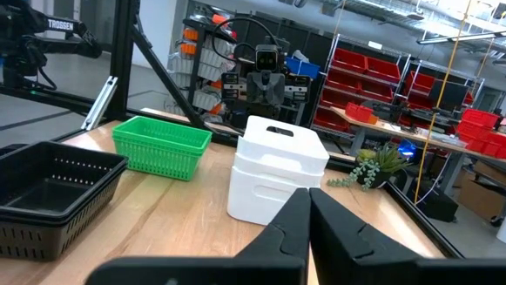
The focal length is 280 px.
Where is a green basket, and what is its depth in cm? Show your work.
Position in the image: (163, 145)
Opposite edges: (113, 138), (200, 156)
Apparent span = √((200 - 113)² + (156 - 138)²) = 89 px
Real span ≈ 14.1 cm
Depth = focal length × real span / apparent span = 280 × 14.1 / 89 = 44.4 cm
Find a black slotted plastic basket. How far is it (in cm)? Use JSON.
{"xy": [58, 178], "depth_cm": 37.3}
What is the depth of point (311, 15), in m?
4.314
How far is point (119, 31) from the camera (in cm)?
64.2
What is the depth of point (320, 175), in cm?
39.8
